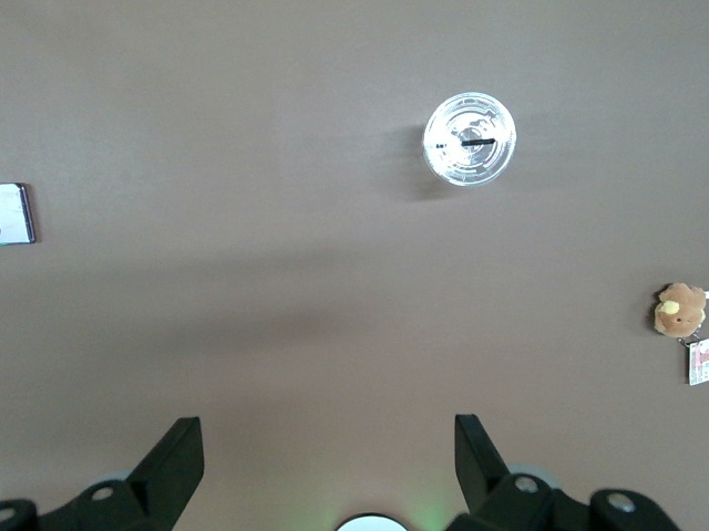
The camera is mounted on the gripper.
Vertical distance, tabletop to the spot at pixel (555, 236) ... 0 millimeters
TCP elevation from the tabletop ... 460 millimeters
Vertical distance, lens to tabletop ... 608 millimeters
